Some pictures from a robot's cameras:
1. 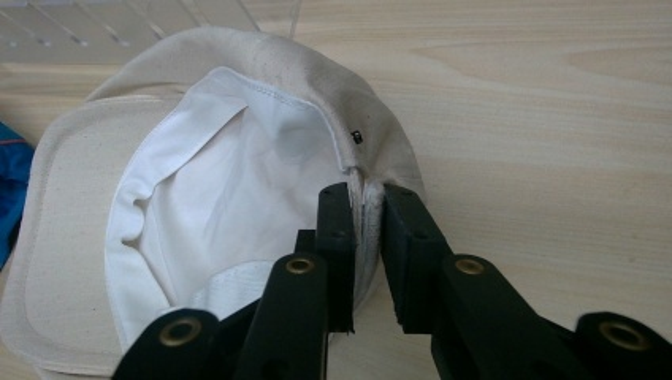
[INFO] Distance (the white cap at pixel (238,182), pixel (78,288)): 13.7 cm
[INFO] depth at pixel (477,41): 21.0 cm
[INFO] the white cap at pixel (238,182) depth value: 21.9 cm
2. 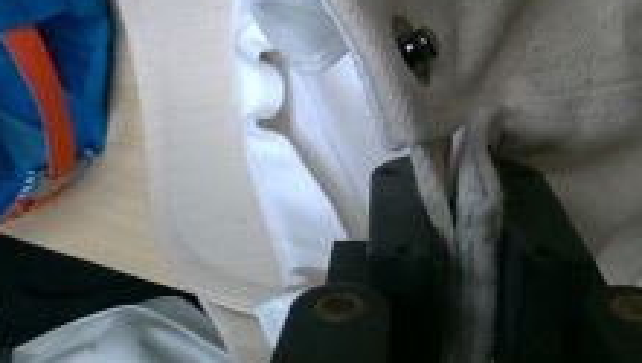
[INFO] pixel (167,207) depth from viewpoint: 33.5 cm
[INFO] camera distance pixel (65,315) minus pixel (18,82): 17.5 cm
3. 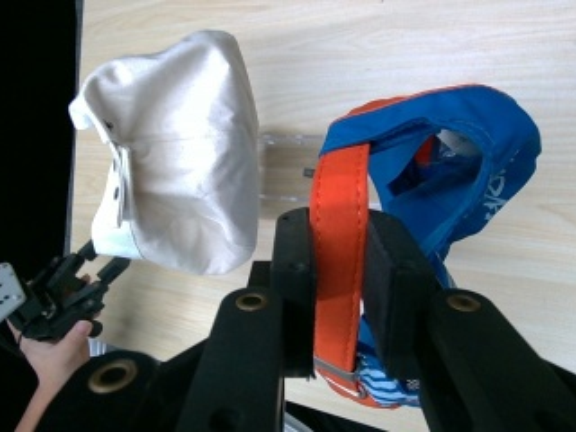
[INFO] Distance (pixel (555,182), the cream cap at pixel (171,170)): 33.9 cm
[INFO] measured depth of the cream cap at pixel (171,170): 27.5 cm
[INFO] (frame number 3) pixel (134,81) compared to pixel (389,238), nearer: Pixel (389,238)
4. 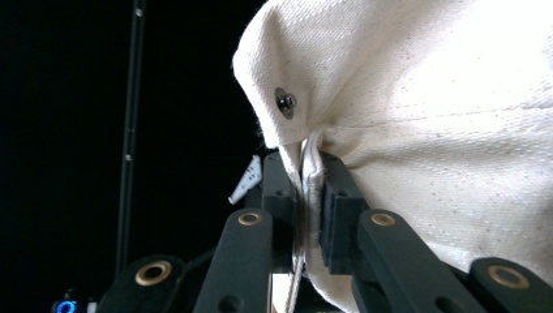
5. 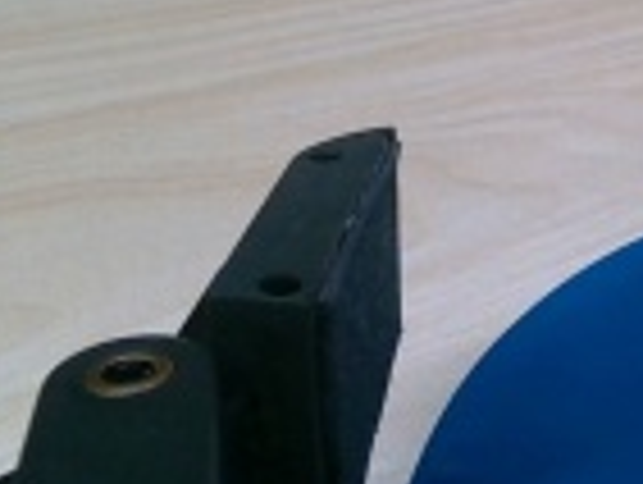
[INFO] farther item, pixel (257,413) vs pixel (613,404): Pixel (613,404)
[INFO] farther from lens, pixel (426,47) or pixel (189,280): Pixel (426,47)
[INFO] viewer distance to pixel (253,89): 23.9 cm
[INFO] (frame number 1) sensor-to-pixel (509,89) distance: 19.9 cm
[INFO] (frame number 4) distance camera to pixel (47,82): 91.9 cm
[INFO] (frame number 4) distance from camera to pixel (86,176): 102.7 cm
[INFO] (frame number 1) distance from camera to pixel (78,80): 29.0 cm
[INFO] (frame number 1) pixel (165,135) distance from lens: 23.4 cm
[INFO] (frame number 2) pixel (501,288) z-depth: 8.1 cm
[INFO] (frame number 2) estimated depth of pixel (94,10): 32.0 cm
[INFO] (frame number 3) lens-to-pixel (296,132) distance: 47.1 cm
